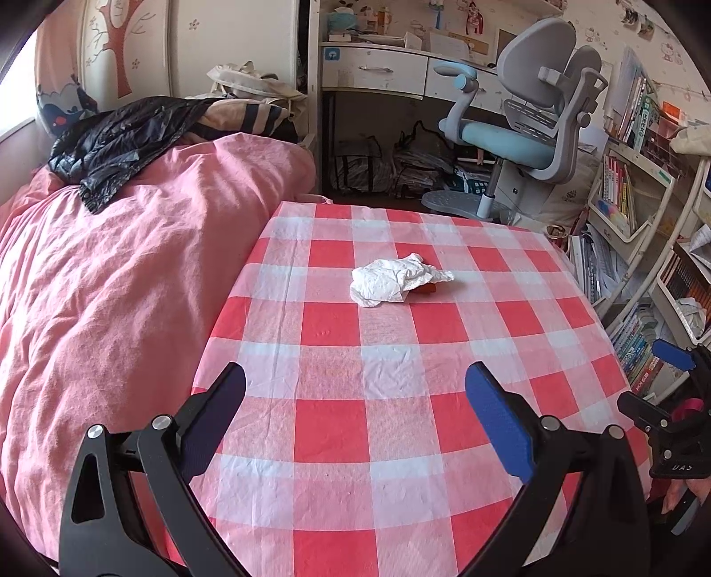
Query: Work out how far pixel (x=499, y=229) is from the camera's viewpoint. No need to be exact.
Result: 0.43 m
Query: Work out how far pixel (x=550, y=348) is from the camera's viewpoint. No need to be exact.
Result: 0.26 m
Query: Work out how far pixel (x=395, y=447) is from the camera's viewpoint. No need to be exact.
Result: 0.19 m
